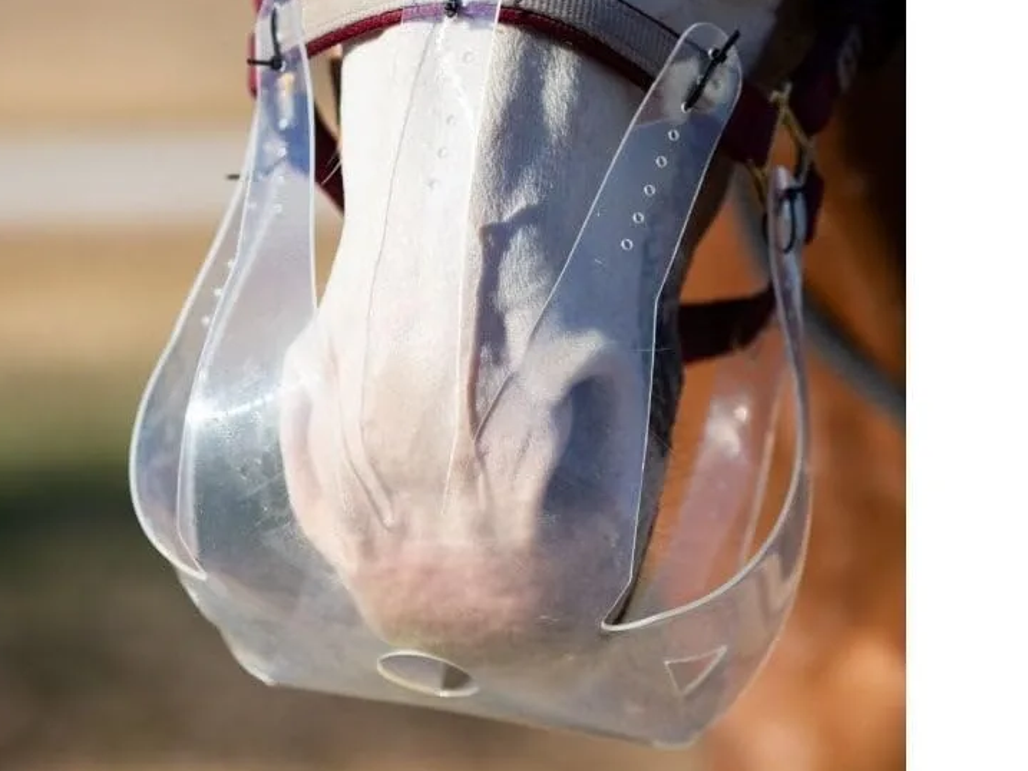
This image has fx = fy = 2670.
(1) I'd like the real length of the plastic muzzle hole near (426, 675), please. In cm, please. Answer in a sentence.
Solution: The longest measurement of the plastic muzzle hole near (426, 675) is around 3.6 centimetres.
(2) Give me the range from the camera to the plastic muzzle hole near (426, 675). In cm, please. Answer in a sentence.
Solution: The camera sees the plastic muzzle hole near (426, 675) at a depth of 93.4 centimetres.
